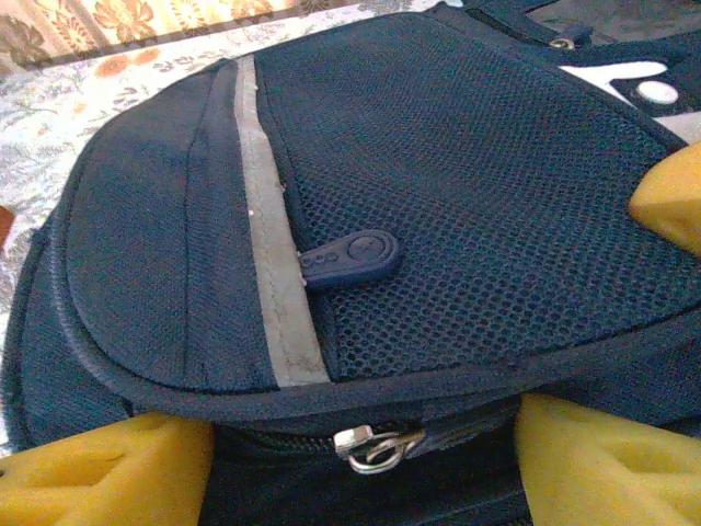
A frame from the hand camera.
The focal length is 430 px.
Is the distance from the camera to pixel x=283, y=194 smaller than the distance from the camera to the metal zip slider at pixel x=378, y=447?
No.
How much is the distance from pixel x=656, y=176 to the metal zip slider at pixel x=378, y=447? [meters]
0.083
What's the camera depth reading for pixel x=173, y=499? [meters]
0.077
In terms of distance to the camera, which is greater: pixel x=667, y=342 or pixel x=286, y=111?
pixel x=286, y=111
